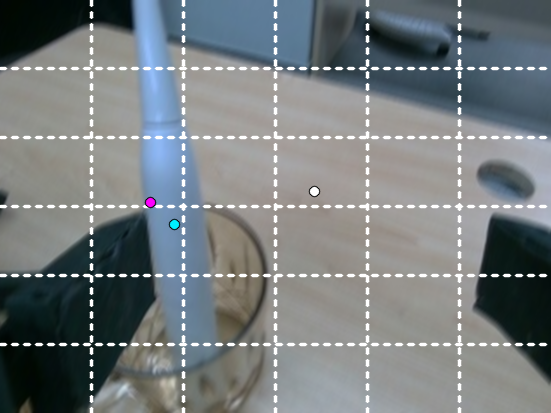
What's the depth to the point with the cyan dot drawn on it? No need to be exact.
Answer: 0.15 metres
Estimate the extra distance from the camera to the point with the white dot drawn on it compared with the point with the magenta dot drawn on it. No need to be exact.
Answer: 0.17 metres
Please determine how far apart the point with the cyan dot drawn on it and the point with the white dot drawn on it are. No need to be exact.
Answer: 0.19 metres
